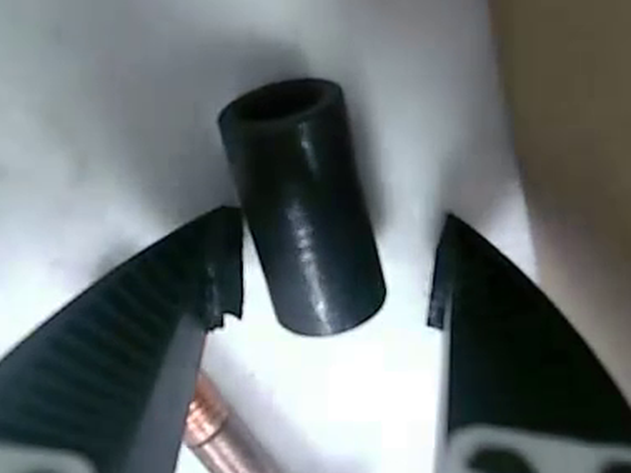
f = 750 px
From the image, estimate how long the black sleeve really is. (Unit: cm) A rough figure will do.
=> 4
Width of the black sleeve please. (Unit: cm) A rough figure will do.
=> 2
Which of these two is further from the camera: the copper bolt, the black sleeve?
=> copper bolt
